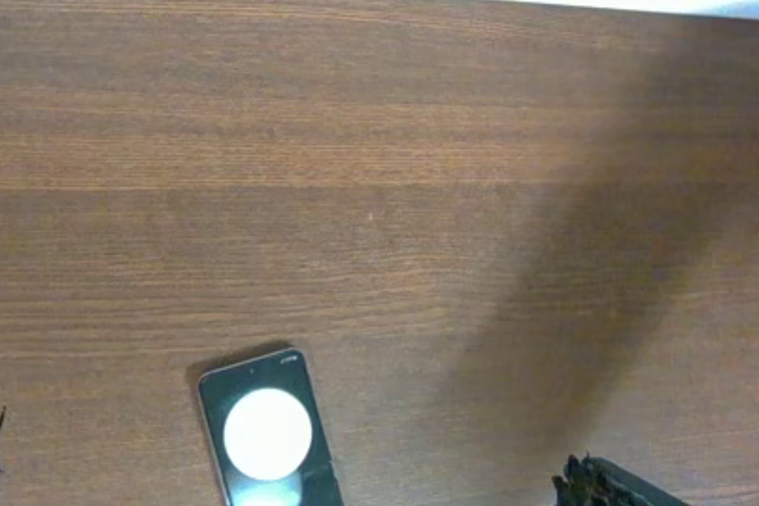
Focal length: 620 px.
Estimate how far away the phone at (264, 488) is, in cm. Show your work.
Physical span ≈ 7.1 cm
Opposite edges: (226, 499), (333, 471)
Span in pixels = √((333 - 226)² + (499 - 471)²) = 111 px
Distance from the camera = focal length × physical span / span in pixels = 620 × 7.1 / 111 = 39.7 cm
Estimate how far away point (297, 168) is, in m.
0.421
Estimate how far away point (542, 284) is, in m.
0.458
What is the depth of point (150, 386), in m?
0.380
